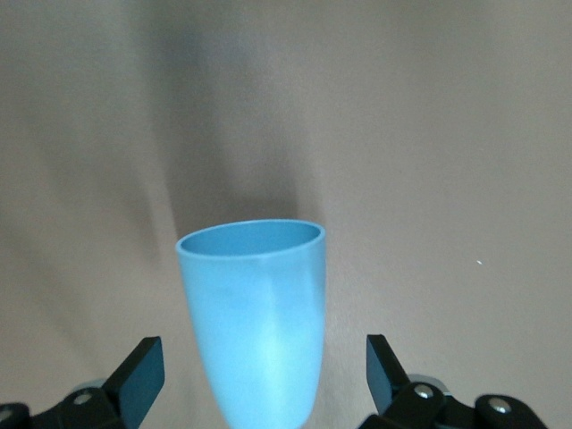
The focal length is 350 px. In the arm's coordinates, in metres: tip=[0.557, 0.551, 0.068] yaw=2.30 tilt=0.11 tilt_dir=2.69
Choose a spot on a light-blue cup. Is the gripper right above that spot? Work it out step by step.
Light-blue cup: pixel (253, 273)
Spot straight below the gripper: (265, 341)
Gap right in the image: about -0.006 m
Gap up in the image: about 0.037 m
Image right, in the arm's axes = (cos(yaw), sin(yaw)) = (cos(2.30), sin(2.30)) = (-0.666, 0.746)
Image up, in the arm's axes = (-sin(yaw), cos(yaw)) = (-0.746, -0.666)
Move = gap right * image right + gap up * image up = -0.006 * (-0.666, 0.746) + 0.037 * (-0.746, -0.666) = (-0.024, -0.029) m
Goal = tip + move = (0.557, 0.551) + (-0.024, -0.029) = (0.533, 0.522) m
Length of the move = sqrt((-0.024)^2 + (-0.029)^2) = 0.038 m
Lined up (within 0.02 m)? 0.038 >= 0.02, so no
